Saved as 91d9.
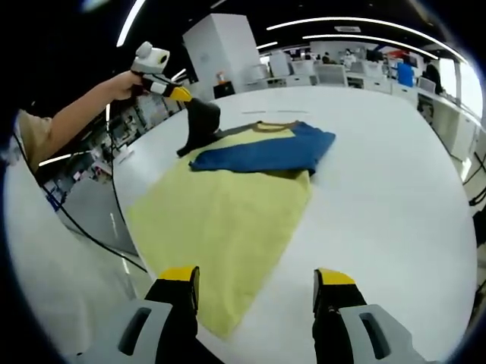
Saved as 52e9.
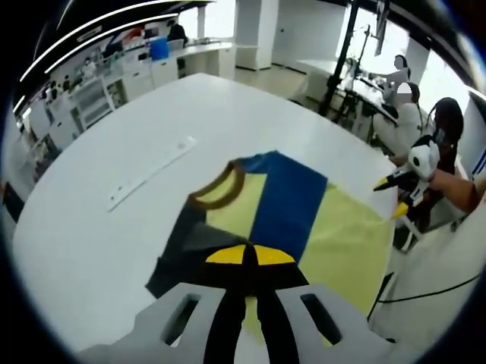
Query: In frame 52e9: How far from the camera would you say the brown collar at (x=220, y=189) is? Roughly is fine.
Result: 321 millimetres
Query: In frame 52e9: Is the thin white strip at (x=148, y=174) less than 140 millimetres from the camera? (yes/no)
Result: no
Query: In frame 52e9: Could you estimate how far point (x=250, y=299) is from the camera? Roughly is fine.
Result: 201 millimetres
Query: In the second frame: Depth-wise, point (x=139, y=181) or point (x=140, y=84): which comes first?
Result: point (x=139, y=181)
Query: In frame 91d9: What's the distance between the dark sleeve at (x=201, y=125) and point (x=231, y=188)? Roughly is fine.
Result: 206 millimetres
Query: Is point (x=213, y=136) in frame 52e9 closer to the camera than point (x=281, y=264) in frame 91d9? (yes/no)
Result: no
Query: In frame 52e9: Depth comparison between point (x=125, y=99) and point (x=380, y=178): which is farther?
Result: point (x=125, y=99)
